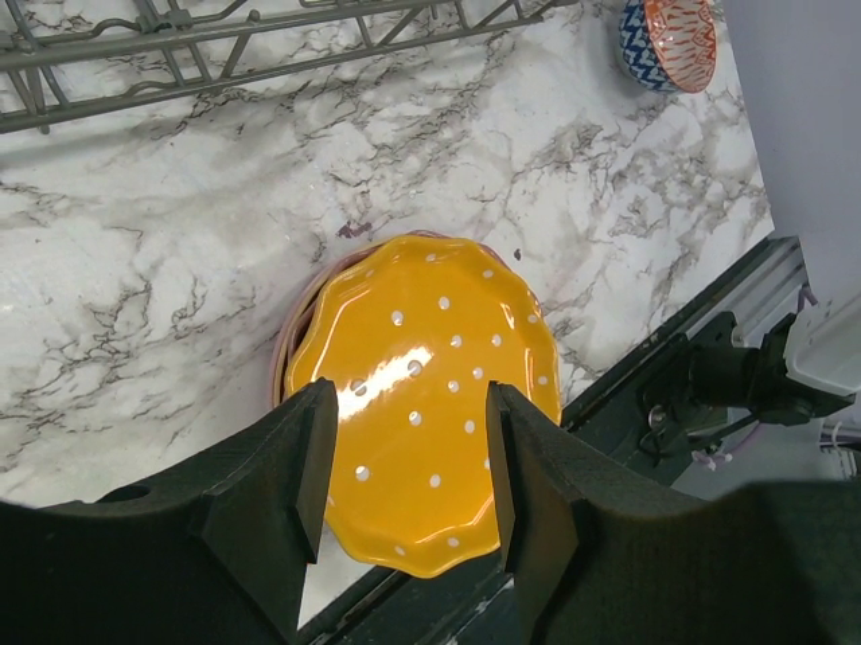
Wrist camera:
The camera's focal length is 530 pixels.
Question: Determine the axial distance between the fingertips and the orange white-dotted scalloped plate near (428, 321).
Answer: 128 mm from the fingertips.

Question: What left-right shift would put the TCP in line with the orange white-dotted scalloped plate?
Answer: Roughly 3 mm right.

